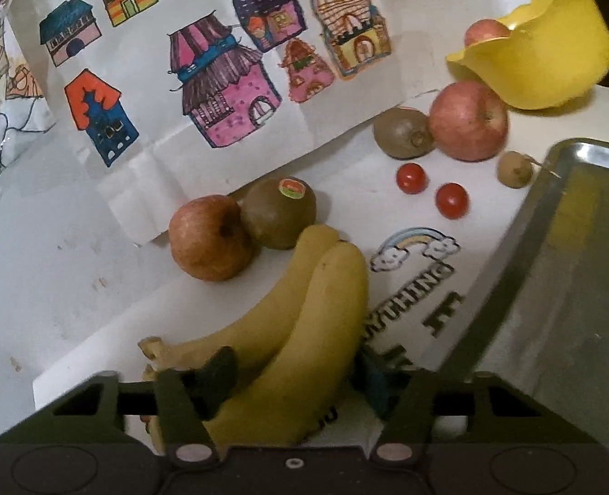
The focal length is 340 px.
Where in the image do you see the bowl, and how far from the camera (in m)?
(552, 62), 0.213 m

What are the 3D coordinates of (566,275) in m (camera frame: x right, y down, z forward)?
(0.149, 0.013, 0.152)

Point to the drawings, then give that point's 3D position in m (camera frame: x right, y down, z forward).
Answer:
(218, 71), at (-0.069, -0.146, 0.250)

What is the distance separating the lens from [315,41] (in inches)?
10.66

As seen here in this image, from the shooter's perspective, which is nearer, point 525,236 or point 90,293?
point 525,236

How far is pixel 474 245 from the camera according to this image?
0.20m

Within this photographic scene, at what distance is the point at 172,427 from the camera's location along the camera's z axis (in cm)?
6.0

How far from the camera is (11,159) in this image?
0.641ft

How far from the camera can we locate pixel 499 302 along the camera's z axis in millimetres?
153

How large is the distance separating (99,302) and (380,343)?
0.26 meters

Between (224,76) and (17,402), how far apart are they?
417 mm

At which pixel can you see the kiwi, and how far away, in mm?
[278,222], 242 mm

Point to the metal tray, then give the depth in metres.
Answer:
(588,277), 0.143 metres

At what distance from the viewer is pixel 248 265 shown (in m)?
0.27

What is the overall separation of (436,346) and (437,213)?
0.395 feet

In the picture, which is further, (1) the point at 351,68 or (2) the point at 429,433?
(1) the point at 351,68

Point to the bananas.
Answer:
[294,338]

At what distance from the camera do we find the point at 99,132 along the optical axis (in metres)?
0.23

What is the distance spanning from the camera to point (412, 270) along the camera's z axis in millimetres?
204

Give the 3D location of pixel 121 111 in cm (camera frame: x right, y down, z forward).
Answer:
(-14.4, -11.1, 23.0)

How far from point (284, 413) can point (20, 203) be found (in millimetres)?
271

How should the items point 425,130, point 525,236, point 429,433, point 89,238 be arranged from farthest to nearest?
point 425,130 → point 89,238 → point 525,236 → point 429,433
